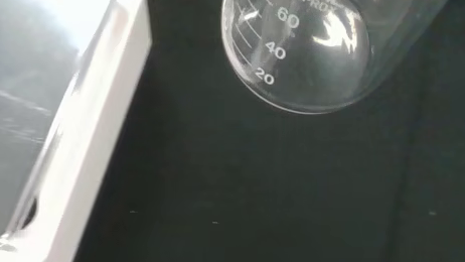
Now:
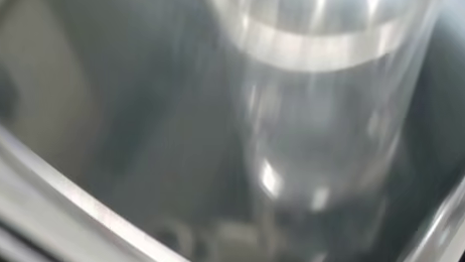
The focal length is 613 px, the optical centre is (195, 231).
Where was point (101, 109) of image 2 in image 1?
out of view
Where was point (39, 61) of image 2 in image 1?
out of view
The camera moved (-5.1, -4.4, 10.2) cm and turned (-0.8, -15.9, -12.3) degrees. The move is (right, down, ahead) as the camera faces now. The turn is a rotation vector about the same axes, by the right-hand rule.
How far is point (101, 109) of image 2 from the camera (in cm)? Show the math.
In image 1: out of view, so can't triangulate
Depth by eye ≈ 21.5 cm
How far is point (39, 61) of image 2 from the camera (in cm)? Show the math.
In image 1: out of view, so can't triangulate
Depth by eye ≈ 22.3 cm
